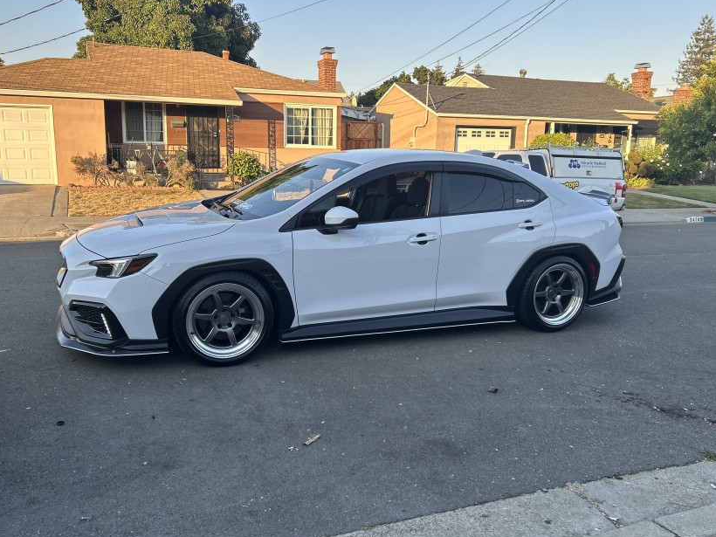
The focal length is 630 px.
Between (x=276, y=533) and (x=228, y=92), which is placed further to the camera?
(x=228, y=92)

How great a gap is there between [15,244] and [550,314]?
9148 mm

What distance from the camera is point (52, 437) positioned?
3645mm

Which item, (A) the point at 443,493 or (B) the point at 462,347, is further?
(B) the point at 462,347

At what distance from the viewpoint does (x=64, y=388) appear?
4.32 meters

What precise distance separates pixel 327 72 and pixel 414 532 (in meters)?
24.4

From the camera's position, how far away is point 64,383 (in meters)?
4.40

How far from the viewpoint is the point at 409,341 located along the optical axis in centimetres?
561

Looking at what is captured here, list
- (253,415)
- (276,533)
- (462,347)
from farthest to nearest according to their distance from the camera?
1. (462,347)
2. (253,415)
3. (276,533)

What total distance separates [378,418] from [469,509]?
1066 millimetres

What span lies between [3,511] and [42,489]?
21cm

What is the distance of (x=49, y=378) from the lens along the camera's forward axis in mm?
4486

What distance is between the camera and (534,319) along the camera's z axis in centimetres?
586

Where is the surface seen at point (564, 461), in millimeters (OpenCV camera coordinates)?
(1168, 1093, 3591)

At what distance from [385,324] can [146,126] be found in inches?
707

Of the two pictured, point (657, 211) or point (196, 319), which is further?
point (657, 211)

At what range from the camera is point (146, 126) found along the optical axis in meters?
20.8

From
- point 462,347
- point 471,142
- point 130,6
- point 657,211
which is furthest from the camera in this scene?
point 130,6

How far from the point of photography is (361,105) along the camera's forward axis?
53.2 metres

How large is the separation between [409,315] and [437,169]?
1290mm

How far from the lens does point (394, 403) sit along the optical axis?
4.29m

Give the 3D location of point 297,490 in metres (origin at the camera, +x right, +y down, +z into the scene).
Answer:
(-0.31, 1.14, 3.20)

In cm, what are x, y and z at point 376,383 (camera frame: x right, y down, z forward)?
(14, 85, 462)
